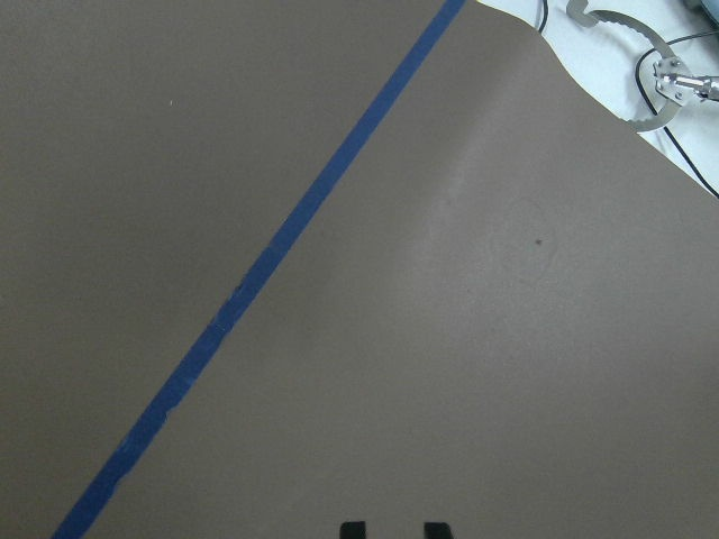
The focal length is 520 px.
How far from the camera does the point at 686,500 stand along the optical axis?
298mm

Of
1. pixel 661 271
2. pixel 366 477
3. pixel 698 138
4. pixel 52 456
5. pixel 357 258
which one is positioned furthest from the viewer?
pixel 698 138

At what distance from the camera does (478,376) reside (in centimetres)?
27.5

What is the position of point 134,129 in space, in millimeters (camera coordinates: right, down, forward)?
(-108, -68, 250)

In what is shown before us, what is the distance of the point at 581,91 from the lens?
1.135 ft

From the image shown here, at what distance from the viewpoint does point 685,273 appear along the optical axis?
338mm

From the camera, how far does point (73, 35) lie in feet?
0.825

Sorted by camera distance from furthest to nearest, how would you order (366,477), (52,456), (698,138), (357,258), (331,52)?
(698,138)
(331,52)
(357,258)
(366,477)
(52,456)

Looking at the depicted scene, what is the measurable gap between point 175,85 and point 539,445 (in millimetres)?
264

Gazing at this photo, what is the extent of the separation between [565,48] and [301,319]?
40.6 cm

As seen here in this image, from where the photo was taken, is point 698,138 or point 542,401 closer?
point 542,401

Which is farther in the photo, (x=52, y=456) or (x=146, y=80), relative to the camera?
(x=146, y=80)

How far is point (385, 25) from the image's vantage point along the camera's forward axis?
310mm

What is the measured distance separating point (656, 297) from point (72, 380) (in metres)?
0.325

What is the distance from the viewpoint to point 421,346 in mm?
269

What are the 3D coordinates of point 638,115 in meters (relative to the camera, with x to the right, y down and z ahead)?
(0.268, -0.151, 0.501)

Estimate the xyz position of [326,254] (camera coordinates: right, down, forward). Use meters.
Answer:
(-0.017, -0.009, 0.265)

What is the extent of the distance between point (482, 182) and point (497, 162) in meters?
0.018

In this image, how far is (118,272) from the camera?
0.765ft

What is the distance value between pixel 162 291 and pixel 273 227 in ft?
0.198

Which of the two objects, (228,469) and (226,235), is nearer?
(228,469)

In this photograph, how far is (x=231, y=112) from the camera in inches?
10.52

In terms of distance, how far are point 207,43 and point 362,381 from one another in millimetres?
191
